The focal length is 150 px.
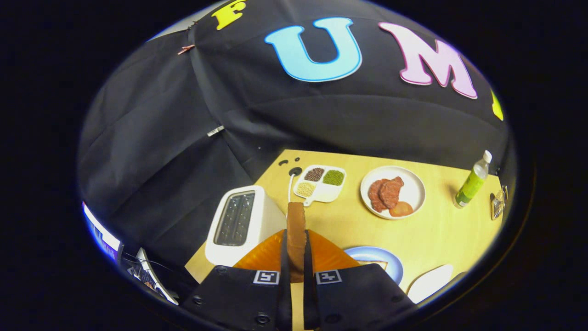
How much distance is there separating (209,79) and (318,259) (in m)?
0.984

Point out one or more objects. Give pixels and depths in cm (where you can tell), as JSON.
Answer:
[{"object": "orange ribbed plate", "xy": [260, 255], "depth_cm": 9.0}, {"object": "white toaster", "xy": [239, 225], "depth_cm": 24.7}, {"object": "light bread slice", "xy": [384, 265]}, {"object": "wooden table", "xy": [436, 229]}, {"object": "white tray", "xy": [429, 282]}, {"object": "green bottle", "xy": [472, 181]}]

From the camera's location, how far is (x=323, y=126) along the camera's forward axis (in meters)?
0.583

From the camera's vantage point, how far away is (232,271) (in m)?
0.061

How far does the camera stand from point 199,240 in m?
0.694

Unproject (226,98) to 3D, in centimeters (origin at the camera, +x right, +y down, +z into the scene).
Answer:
(-39.5, -46.3, 67.4)

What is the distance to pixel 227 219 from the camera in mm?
267

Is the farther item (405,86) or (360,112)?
(360,112)

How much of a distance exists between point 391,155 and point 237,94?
2.592ft

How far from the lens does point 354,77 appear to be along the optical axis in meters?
0.367

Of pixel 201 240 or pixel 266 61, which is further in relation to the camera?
pixel 201 240

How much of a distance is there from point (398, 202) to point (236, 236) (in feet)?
1.307

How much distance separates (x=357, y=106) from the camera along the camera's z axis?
0.448 metres

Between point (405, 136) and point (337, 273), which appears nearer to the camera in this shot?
point (337, 273)

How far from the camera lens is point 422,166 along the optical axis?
0.417 meters

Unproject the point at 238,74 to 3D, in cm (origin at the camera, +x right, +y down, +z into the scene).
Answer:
(-28.4, -53.1, 53.4)

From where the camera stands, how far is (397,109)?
377 millimetres

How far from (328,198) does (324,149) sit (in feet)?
1.048
